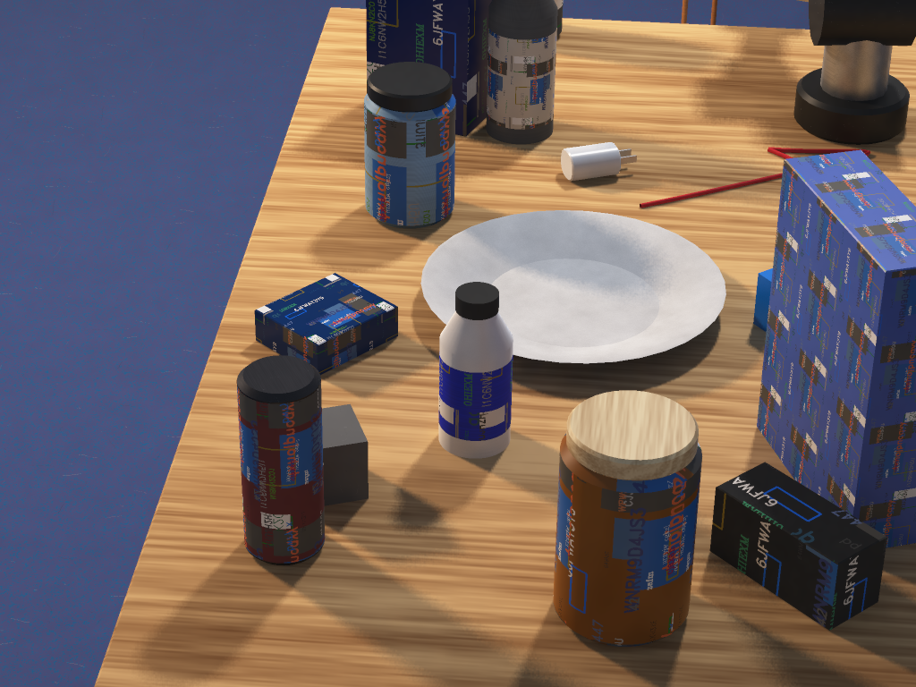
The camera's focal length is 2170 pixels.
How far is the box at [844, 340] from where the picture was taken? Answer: 1.40 m.
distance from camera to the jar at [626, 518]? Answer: 1.30 m.
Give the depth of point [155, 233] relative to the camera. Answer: 3.37 m.
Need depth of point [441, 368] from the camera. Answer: 1.51 m.
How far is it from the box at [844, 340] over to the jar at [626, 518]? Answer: 0.21 m.
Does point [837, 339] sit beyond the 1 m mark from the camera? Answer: Yep.
